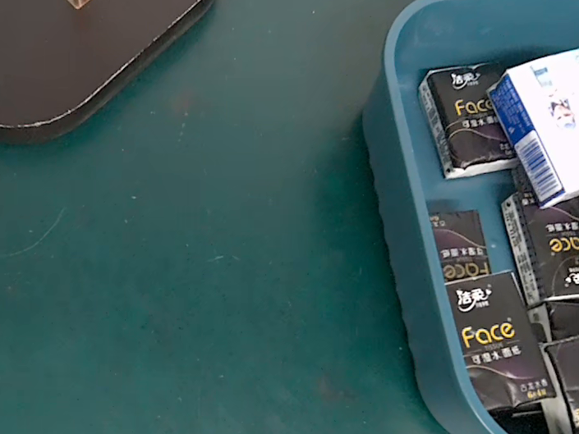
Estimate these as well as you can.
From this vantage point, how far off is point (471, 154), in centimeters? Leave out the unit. 35
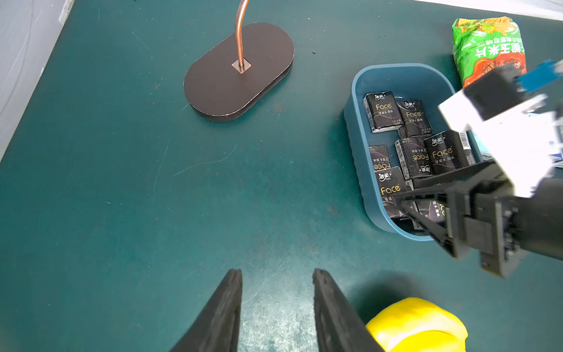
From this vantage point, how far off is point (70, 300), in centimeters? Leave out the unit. 25
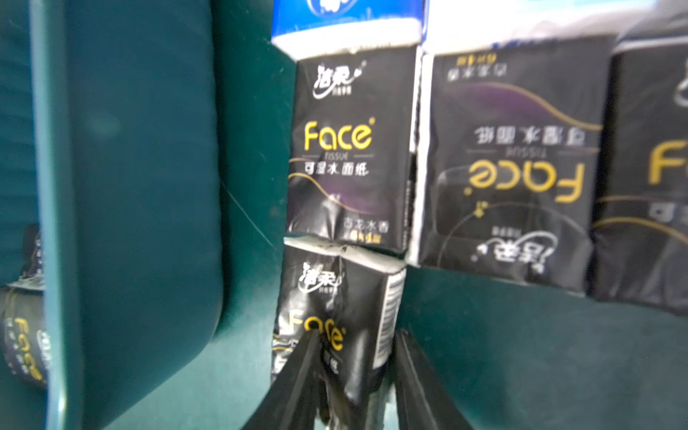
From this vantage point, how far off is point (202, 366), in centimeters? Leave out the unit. 13
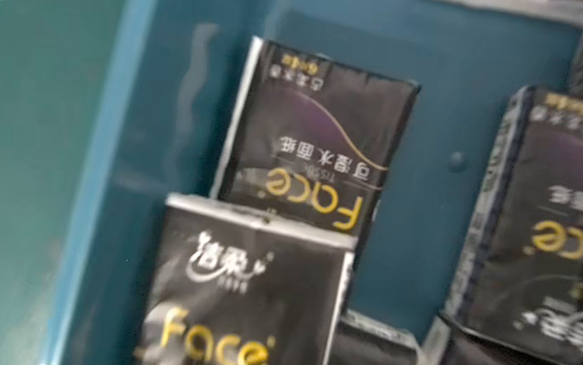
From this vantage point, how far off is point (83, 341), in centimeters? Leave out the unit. 9
